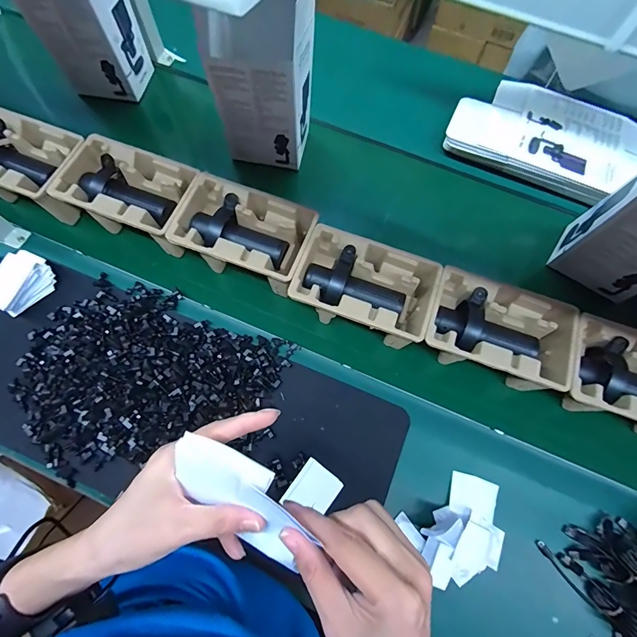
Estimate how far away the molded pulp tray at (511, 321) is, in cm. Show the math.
Opposite edges: (431, 313), (575, 359)
True size ~ 25.6 cm
Size in pixels = sqrt((575 - 431)**2 + (359 - 313)**2) = 151 px
Focal length ~ 360 px
Depth = focal length * true size / size in pixels = 360 * 25.6 / 151 = 61.0 cm
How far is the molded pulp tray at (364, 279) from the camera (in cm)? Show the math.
Opposite edges: (298, 264), (430, 311)
True size ~ 24.7 cm
Size in pixels = sqrt((430 - 298)**2 + (311 - 264)**2) = 140 px
Depth = focal length * true size / size in pixels = 360 * 24.7 / 140 = 63.5 cm
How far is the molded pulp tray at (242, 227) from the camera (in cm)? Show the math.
Opposite edges: (178, 211), (299, 253)
True size ~ 23.0 cm
Size in pixels = sqrt((299 - 178)**2 + (253 - 211)**2) = 128 px
Depth = focal length * true size / size in pixels = 360 * 23.0 / 128 = 64.7 cm
